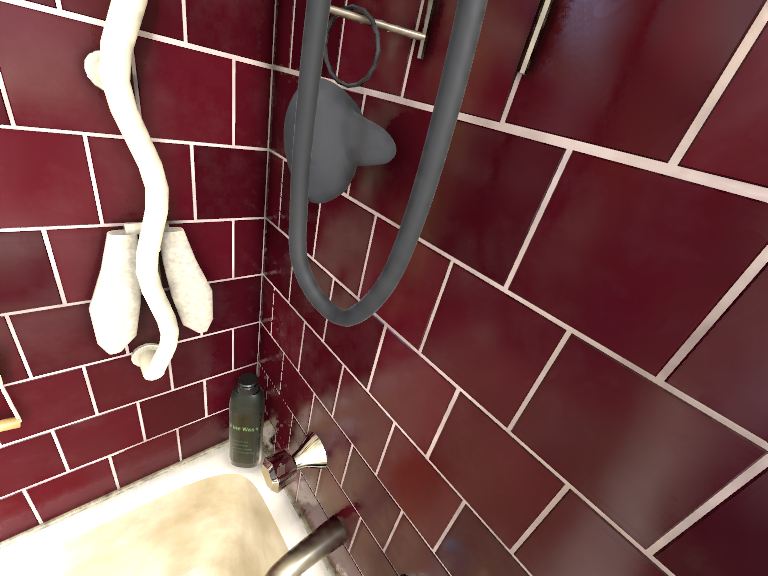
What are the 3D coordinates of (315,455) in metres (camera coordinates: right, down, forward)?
(-0.117, 0.287, 0.579)

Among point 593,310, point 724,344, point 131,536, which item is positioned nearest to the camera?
point 724,344

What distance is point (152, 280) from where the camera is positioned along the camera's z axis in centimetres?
46.1

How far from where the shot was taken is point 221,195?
52.5 centimetres

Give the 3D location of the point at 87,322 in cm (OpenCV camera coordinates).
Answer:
(-43.4, 5.0, 49.4)

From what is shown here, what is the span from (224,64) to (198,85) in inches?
1.75

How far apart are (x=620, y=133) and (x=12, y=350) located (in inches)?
27.92

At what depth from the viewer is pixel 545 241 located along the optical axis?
244 mm

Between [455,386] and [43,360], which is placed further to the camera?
[43,360]

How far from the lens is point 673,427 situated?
0.681 ft

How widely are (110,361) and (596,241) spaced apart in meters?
0.680

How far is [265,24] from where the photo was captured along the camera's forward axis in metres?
0.450

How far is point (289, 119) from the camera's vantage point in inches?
11.44

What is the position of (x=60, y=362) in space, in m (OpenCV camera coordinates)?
(-0.477, 0.110, 0.498)

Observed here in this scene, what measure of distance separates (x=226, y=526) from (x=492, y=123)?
3.331 ft

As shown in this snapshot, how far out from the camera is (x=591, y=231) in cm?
22.2

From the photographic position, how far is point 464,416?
1.089 feet

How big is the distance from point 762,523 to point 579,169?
0.224 m

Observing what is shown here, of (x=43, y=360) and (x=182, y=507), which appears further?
(x=182, y=507)

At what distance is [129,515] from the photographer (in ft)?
2.198

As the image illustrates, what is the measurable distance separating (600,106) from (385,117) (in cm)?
19.6

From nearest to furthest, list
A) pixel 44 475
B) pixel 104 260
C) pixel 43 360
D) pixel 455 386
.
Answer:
1. pixel 455 386
2. pixel 104 260
3. pixel 43 360
4. pixel 44 475

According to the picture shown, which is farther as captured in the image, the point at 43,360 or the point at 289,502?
the point at 289,502
